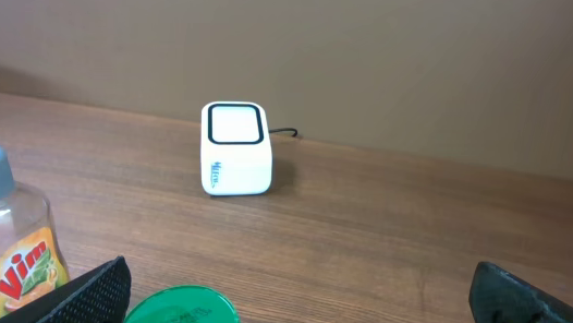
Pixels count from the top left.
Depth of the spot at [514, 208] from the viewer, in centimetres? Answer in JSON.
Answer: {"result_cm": 48.0}
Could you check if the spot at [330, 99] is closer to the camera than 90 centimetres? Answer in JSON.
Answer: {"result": true}
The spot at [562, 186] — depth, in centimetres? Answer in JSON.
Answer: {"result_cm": 54.6}
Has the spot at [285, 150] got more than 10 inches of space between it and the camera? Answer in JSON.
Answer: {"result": true}
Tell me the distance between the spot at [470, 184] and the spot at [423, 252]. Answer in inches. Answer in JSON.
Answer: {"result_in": 8.1}
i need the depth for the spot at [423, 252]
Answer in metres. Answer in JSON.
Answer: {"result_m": 0.389}
